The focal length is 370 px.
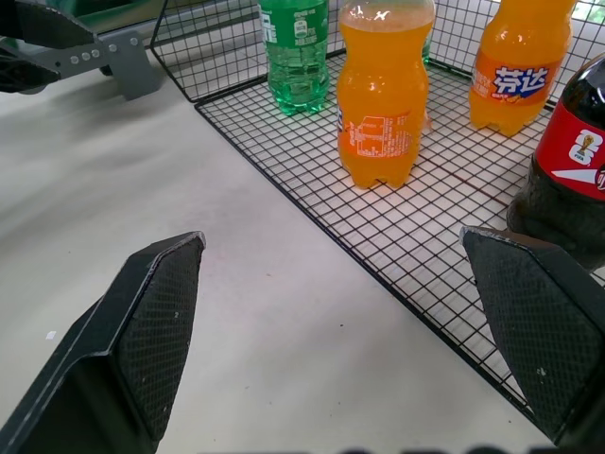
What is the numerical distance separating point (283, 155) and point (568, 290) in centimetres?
29.5

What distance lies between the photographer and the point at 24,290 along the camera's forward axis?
25.1 cm

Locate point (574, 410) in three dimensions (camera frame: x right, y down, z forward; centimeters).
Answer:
(4.8, 3.2, 6.3)

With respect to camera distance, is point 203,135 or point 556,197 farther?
point 203,135

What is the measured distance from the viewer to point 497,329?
8.6 cm

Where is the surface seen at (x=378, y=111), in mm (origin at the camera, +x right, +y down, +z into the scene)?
(57, -80, 259)

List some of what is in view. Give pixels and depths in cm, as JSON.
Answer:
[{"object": "orange bottle", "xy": [383, 95], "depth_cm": 25.3}]

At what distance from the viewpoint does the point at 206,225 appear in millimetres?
283

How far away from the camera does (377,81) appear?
249 millimetres

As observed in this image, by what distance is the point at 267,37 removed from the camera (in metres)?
0.355

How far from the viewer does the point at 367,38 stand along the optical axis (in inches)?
9.14

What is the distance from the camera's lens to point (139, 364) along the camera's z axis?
6.4cm

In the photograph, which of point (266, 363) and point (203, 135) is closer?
point (266, 363)

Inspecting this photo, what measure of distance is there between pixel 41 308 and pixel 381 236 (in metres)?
0.231

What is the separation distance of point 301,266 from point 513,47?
0.787 feet

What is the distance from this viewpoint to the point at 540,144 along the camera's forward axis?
20.9 cm

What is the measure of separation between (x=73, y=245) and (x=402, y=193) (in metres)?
0.255

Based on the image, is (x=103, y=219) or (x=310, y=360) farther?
(x=103, y=219)
